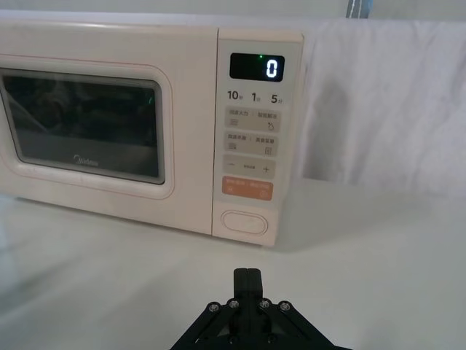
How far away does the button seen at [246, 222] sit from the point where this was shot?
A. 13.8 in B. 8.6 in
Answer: A
